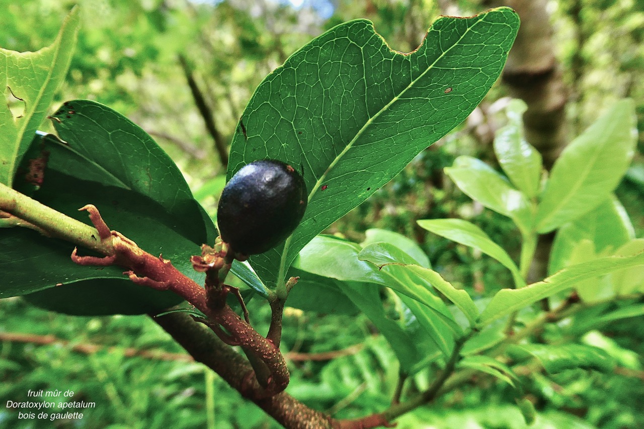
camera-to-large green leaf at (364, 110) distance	7.6 cm
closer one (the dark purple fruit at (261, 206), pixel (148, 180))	The dark purple fruit at (261, 206)
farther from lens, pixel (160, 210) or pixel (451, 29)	Pixel (160, 210)
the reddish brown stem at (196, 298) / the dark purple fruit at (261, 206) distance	2.0 cm
